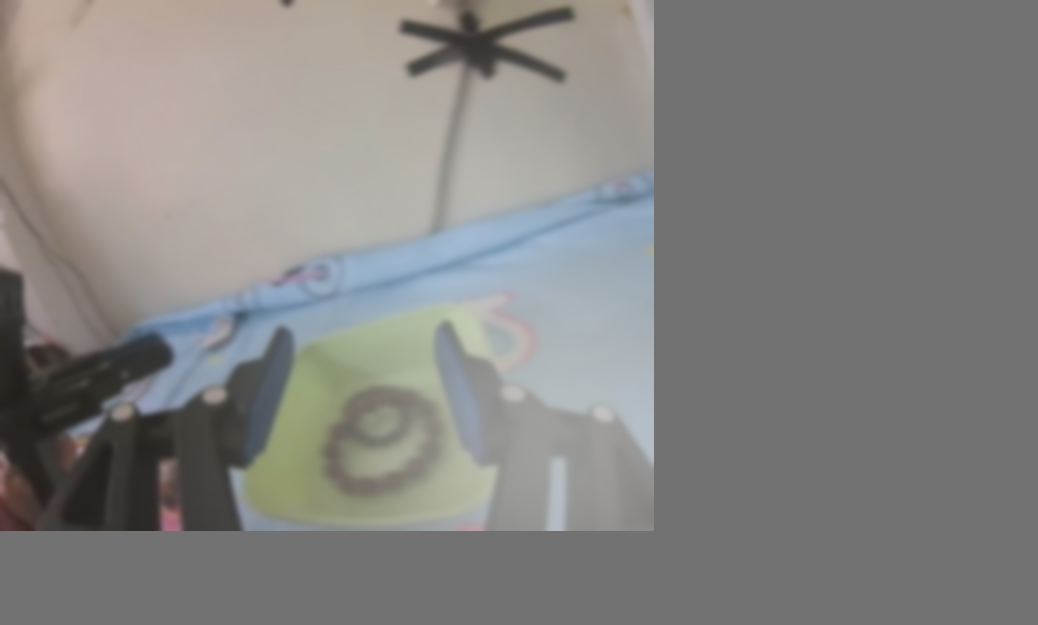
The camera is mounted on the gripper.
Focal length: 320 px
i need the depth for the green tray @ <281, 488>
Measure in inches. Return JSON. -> {"value_in": 7.7}
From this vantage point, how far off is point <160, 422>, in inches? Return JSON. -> {"value_in": 2.9}
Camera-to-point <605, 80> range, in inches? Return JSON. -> {"value_in": 9.3}
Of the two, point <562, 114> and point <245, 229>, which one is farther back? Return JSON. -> {"value": "point <245, 229>"}
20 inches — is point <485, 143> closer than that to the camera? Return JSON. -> {"value": true}
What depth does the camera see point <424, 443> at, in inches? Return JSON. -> {"value_in": 7.4}
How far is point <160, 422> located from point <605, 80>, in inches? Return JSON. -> {"value_in": 19.5}
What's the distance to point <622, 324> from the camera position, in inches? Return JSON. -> {"value_in": 6.9}
